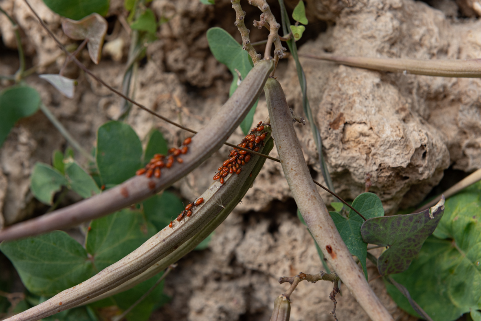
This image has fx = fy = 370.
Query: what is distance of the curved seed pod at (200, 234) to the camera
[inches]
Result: 6.1 inches.
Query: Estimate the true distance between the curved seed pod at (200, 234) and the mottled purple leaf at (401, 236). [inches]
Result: 3.6 inches.
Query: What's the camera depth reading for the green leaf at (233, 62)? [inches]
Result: 8.0 inches.
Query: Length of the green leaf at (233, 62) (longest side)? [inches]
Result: 2.3 inches.
